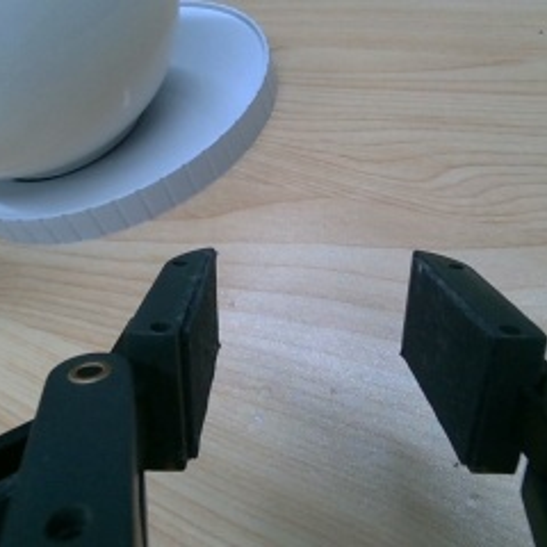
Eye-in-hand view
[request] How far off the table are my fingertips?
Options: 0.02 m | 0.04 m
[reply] 0.04 m
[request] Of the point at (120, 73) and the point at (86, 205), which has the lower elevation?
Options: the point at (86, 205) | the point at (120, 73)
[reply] the point at (86, 205)
